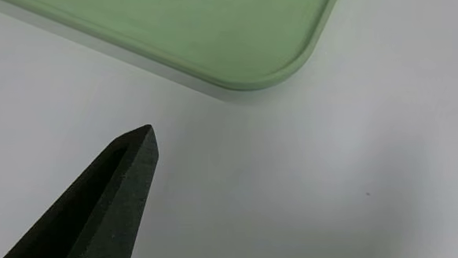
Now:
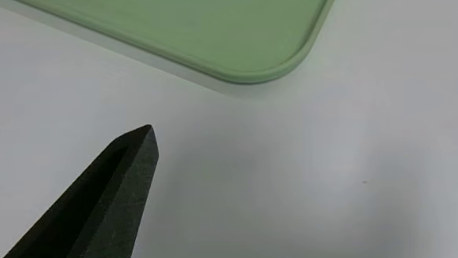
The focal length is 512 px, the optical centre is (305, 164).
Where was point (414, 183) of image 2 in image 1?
[417, 193]
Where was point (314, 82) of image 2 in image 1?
[315, 87]
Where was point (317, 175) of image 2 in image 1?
[318, 184]
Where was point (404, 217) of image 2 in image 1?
[406, 228]
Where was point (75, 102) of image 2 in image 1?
[69, 109]
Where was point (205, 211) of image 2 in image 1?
[203, 223]
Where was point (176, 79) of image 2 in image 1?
[172, 84]
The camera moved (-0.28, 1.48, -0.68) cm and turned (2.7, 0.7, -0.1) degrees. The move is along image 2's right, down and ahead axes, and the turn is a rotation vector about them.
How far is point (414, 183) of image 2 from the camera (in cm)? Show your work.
In image 1: (417, 193)
Lens distortion: small
Corrected for the turn = (417, 193) rotated by (-2.7, -0.7, 0.1) degrees = (411, 217)
Parallax in y = 217 - 183 = 34 px
Pixels from centre = 217 - 164 = 53 px
Depth = (focal length * move down - pixels from centre * move ahead) / parallax = (512 * 1.48 - 53 * (-0.68)) / 34 = (757.76 - (-36.04)) / 34 = 793.8 / 34 = 23.3 cm
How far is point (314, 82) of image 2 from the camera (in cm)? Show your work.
In image 1: (315, 87)
Lens distortion: small
Corrected for the turn = (315, 87) rotated by (-2.7, -0.7, 0.1) degrees = (309, 112)
Parallax in y = 112 - 82 = 30 px
Pixels from centre = 112 - 164 = -52 px
Depth = (focal length * move down - pixels from centre * move ahead) / parallax = (512 * 1.48 - (-52) * (-0.68)) / 30 = (757.76 - 35.36) / 30 = 722.4 / 30 = 24.1 cm
